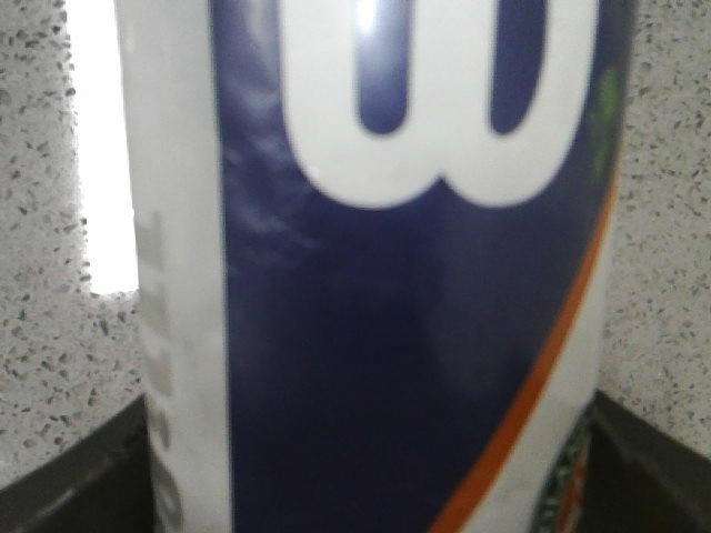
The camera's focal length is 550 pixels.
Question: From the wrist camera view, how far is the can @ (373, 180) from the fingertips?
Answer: approx. 7 cm

